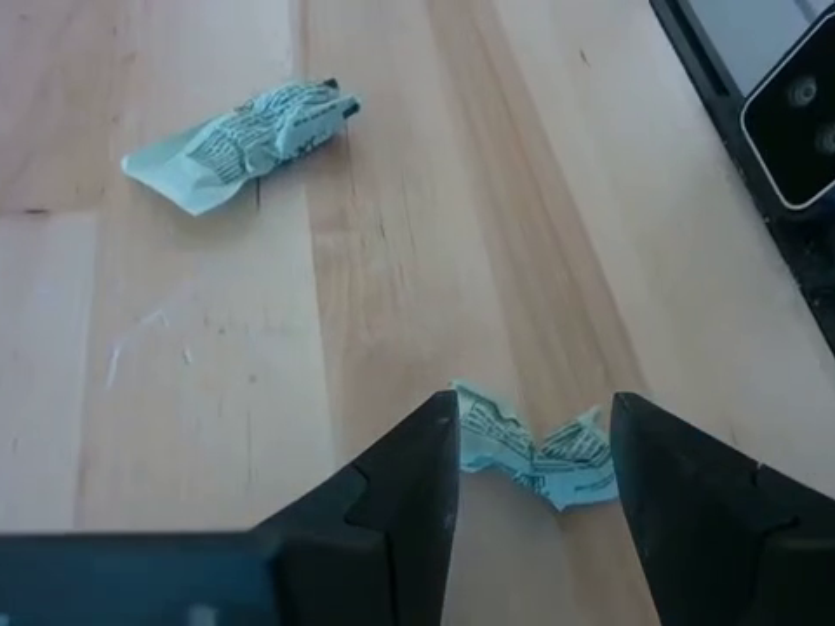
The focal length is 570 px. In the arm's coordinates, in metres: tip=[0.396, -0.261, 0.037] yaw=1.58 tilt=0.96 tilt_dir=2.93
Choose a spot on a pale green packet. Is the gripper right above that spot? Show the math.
Pale green packet: pixel (197, 166)
Spot straight below the gripper: (523, 432)
Gap right in the picture ≈ -0.077 m
Gap up in the picture ≈ 0.058 m
Picture right, in the arm's axes = (cos(yaw), sin(yaw)) = (cos(1.58), sin(1.58)) = (-0.009, 1.000)
Picture up, in the arm's axes = (-sin(yaw), cos(yaw)) = (-1.000, -0.009)
Move = gap right × picture right + gap up × picture up = -0.077 × (-0.009, 1.000) + 0.058 × (-1.000, -0.009) = (-0.057, -0.078) m
New position = tip + move = (0.396, -0.261) + (-0.057, -0.078) = (0.339, -0.339) m
Length of the move = √((-0.057)² + (-0.078)²) = 0.097 m
Lined up (within 0.02 m)? 0.097 ≥ 0.02, so no
